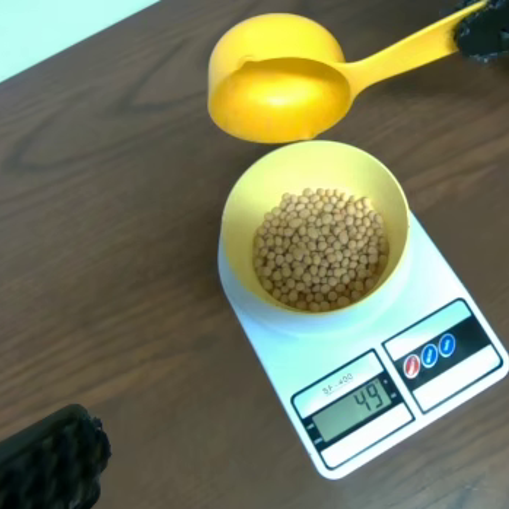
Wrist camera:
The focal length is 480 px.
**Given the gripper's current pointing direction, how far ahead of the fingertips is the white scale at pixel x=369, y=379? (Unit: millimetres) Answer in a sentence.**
Moving straight along its axis, the tool tip reaches the level of the white scale at pixel x=369, y=379 after 187 mm.

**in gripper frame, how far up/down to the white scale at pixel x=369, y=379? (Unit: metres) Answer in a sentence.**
For the arm to point straight at the white scale at pixel x=369, y=379, its up/down shift in the end effector's frame is 0.143 m down.

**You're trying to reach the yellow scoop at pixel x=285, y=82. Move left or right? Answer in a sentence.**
To grasp the yellow scoop at pixel x=285, y=82, the jaws have to slide left.

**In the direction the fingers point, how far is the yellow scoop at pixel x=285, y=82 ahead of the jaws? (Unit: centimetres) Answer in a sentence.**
Along where the gripper points, the separation between its tips and the yellow scoop at pixel x=285, y=82 is 15.3 cm.

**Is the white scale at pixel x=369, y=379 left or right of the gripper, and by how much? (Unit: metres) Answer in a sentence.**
Measured left/right from the fingertips, the white scale at pixel x=369, y=379 sits 0.030 m right.

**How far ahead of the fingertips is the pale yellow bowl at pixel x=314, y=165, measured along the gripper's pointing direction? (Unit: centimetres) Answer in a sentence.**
Along the tool axis, the pale yellow bowl at pixel x=314, y=165 sits beyond the tool tip by 26.0 cm.

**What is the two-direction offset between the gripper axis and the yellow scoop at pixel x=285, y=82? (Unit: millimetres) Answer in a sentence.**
The alignment correction needed for the yellow scoop at pixel x=285, y=82 in the end effector's frame is 18 mm left and 52 mm up.

